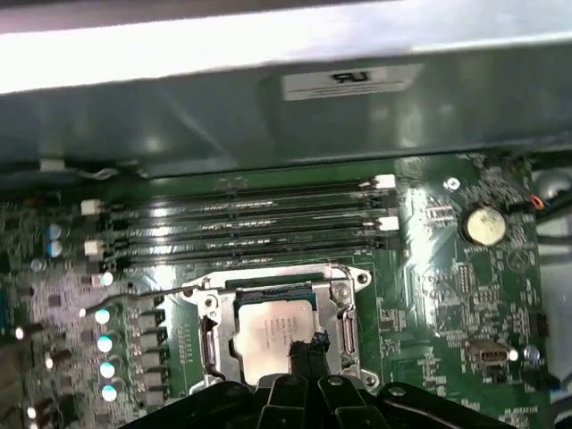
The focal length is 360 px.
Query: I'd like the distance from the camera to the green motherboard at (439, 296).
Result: around 0.19 meters
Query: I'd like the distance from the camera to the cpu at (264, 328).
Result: around 0.18 meters
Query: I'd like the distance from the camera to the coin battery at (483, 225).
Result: around 0.18 meters
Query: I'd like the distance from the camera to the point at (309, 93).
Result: around 0.09 meters
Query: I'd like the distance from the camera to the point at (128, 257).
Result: around 0.19 meters
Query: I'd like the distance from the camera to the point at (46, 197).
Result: around 0.20 meters
